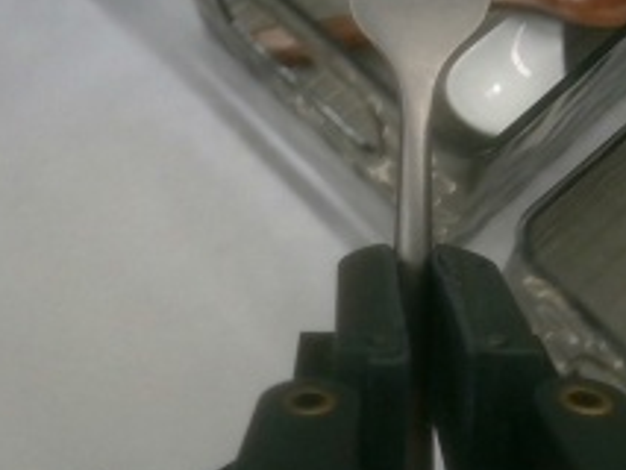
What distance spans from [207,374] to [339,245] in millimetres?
67

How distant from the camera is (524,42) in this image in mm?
241

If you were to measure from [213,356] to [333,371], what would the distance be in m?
0.158

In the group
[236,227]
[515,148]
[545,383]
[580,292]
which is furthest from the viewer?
[236,227]

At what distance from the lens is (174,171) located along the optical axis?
0.849ft

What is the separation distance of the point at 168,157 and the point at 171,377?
88 mm

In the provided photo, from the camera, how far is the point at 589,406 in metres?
0.066

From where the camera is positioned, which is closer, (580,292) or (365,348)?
(365,348)

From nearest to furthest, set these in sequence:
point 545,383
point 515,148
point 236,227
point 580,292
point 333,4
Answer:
1. point 545,383
2. point 515,148
3. point 580,292
4. point 236,227
5. point 333,4

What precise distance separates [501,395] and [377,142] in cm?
14.1

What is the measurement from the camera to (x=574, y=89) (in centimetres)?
17.5

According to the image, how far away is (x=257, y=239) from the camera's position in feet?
0.802

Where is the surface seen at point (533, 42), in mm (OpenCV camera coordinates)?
(84, -74, 241)

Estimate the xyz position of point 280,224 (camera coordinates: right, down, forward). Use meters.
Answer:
(-0.012, -0.004, 0.245)

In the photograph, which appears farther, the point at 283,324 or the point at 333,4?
the point at 333,4

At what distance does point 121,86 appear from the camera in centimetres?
27.7

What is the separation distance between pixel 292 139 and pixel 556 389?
0.201 metres

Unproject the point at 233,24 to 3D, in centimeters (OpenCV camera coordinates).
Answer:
(-2.9, -7.8, 24.1)

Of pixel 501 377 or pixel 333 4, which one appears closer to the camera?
pixel 501 377

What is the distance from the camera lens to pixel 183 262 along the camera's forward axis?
0.801 ft

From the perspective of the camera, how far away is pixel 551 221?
231 mm

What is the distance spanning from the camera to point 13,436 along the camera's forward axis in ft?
0.746
